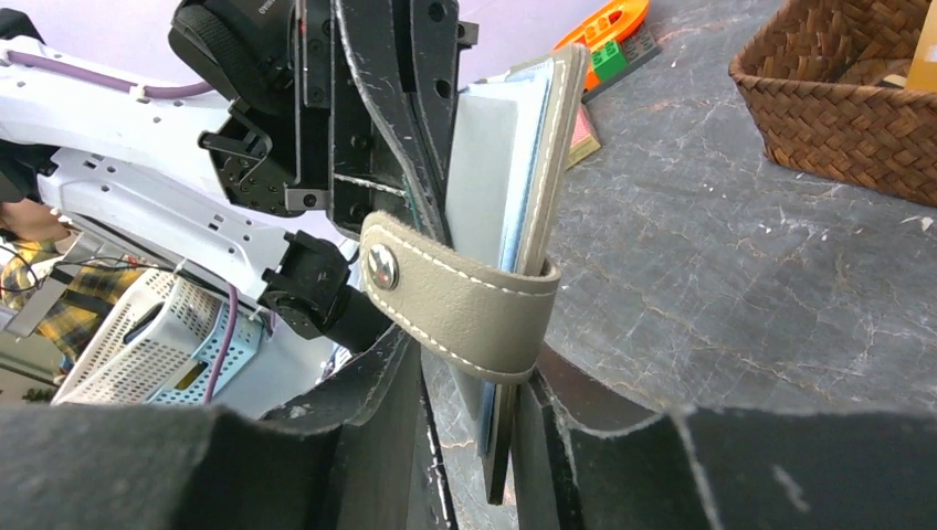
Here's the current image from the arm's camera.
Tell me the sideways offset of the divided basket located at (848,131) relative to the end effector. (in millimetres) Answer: right by 199 millimetres
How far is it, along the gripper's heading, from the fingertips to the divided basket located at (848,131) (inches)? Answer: approximately 5 inches
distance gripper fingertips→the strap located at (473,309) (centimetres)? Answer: approximately 6 centimetres
